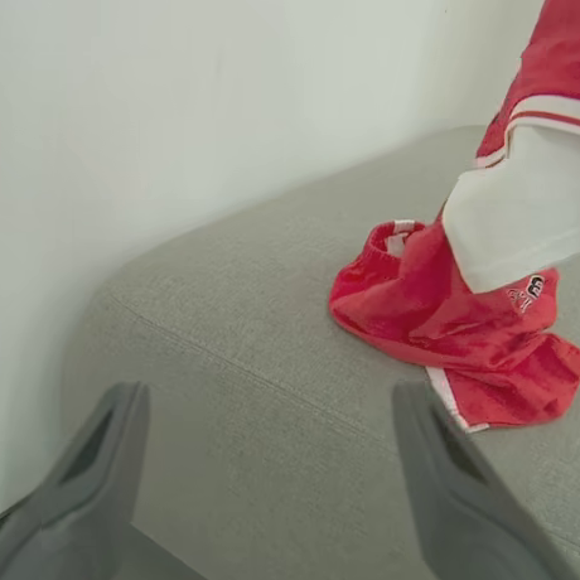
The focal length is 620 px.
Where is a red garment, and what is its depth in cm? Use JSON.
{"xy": [504, 370], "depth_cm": 43.6}
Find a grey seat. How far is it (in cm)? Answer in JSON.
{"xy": [275, 496], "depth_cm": 46.7}
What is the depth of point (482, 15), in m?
1.19
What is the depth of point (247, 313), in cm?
50.7
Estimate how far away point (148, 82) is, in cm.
57.6
